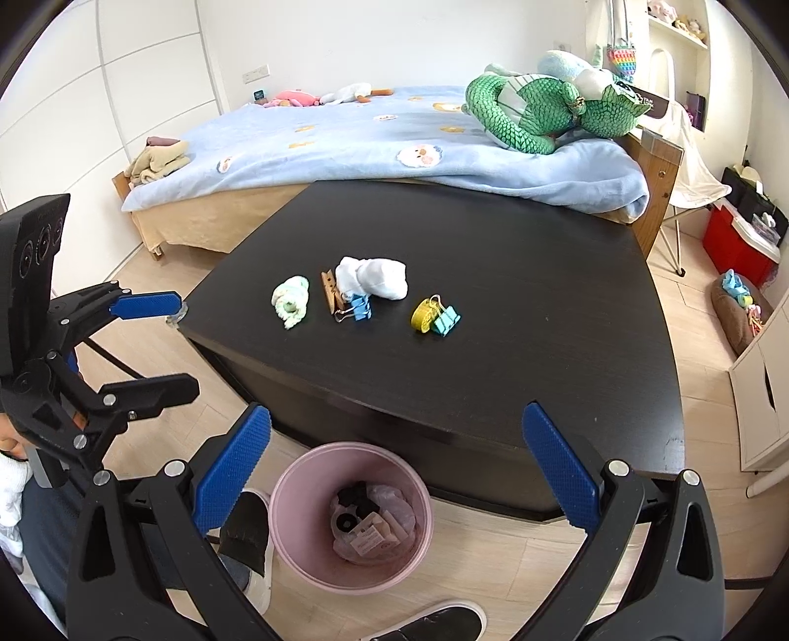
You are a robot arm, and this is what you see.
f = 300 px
(1) closer one? the green plush / the white wad near (375, 277)
Answer in a sentence.
Solution: The white wad sits closer.
(2) Determine the physical width of the green-white wad near (291, 301). Tell me briefly.
Solution: Somewhere near 0.038 meters.
(3) How far into the scene is the black table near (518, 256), counting from the camera? Answer in a sentence.
Solution: I'd estimate 0.330 meters.
(4) How distant is the yellow tape roll near (424, 313) from the pink bin near (291, 498)? Tell me briefly.
Solution: 0.325 meters
(5) In this picture, how far from the camera is the pink bin? Tell me briefly.
Solution: About 0.358 meters from the camera.
